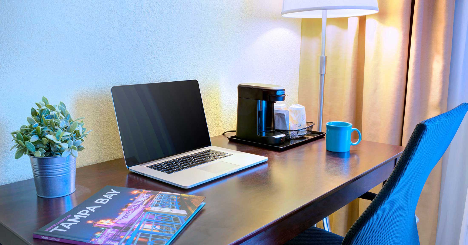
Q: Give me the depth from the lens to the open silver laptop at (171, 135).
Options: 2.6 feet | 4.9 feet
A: 4.9 feet
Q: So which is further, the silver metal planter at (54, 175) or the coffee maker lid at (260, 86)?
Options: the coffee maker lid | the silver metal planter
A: the coffee maker lid
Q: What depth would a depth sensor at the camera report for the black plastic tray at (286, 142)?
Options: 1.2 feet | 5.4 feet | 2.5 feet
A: 5.4 feet
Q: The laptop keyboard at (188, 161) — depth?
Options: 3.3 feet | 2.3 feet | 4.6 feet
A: 4.6 feet
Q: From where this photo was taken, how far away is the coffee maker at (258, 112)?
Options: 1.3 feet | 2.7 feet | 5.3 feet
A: 5.3 feet
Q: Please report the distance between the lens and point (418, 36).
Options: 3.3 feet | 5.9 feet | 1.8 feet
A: 5.9 feet
